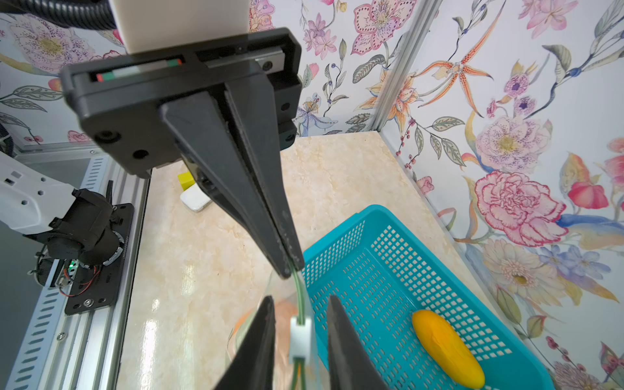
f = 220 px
Depth of pixel [521, 156] from the viewer (centimeters)? Digits only. Answer: 41.6
Out of pixel [46, 345] and pixel [120, 134], which one is the farther away? Answer: pixel [46, 345]
Which is closest to the camera between pixel [332, 146] and pixel [70, 228]? Answer: pixel [70, 228]
am i right that pixel [95, 120] is further from camera than pixel [421, 126]
Reply YES or NO. Answer: NO.
Estimate, in the real 3D scene, the distance from pixel [70, 228] to pixel [521, 156]. Measure in centimeters. Digits only. Answer: 76.6
